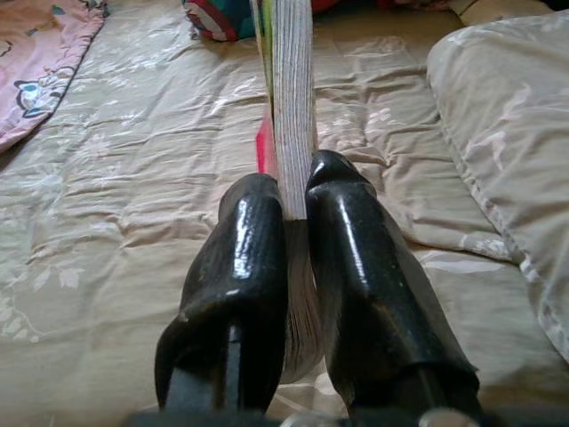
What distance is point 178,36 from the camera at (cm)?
100.1 centimeters
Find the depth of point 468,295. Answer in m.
0.408 meters
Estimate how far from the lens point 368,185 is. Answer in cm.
7.4 centimeters
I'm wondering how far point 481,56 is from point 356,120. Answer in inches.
8.7 inches
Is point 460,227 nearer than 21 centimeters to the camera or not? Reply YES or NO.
NO
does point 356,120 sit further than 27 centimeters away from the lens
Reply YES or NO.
YES
